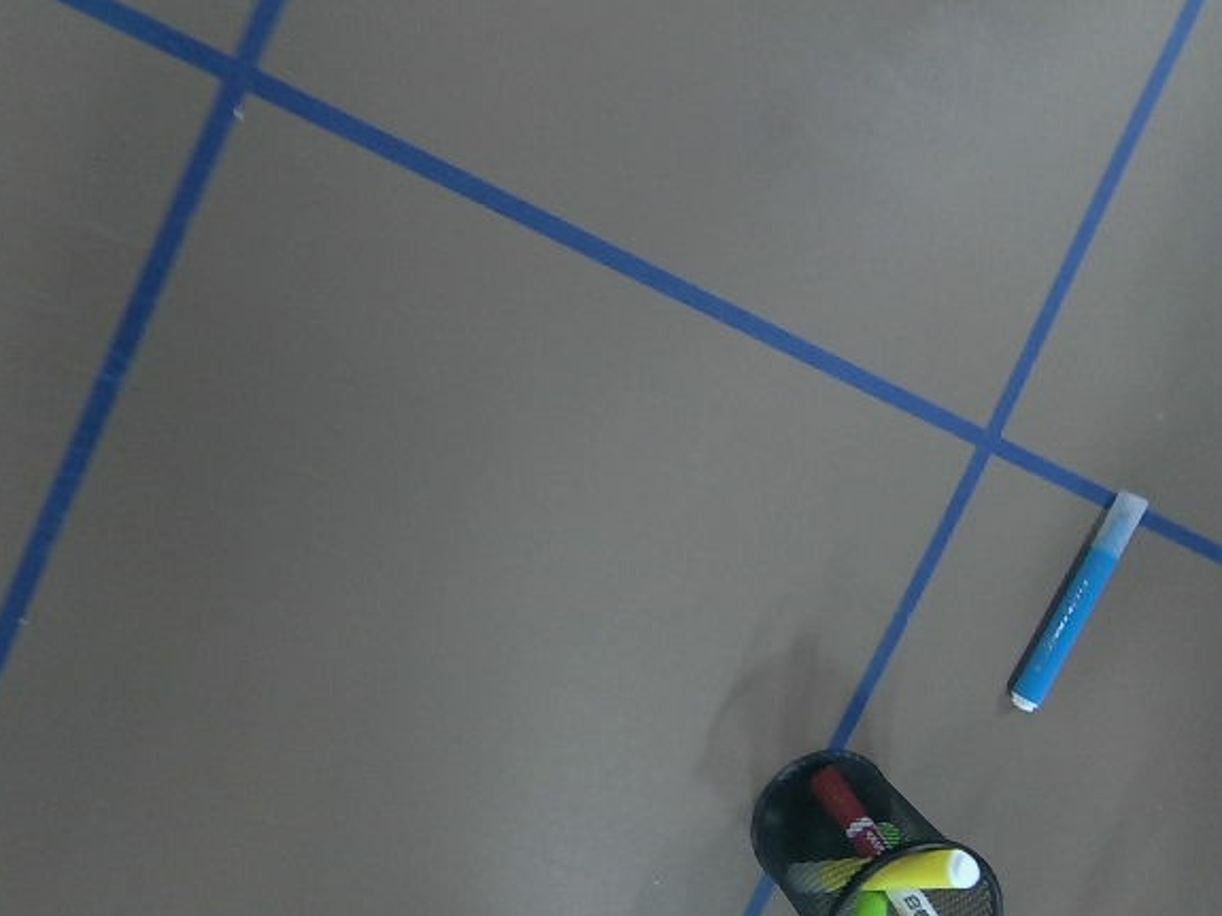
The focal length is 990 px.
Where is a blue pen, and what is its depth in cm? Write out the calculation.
Position in the image: (1042, 666)
Edge pixels: (1020, 708), (1133, 496)
Span in the image = √((1133 - 1020)² + (708 - 496)²) = 240 px
Real span ≈ 13.2 cm
Depth = focal length × real span / span in the image = 990 × 13.2 / 240 = 54.5 cm
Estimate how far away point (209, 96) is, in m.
0.403
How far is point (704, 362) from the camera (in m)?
0.475
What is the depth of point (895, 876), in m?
0.450
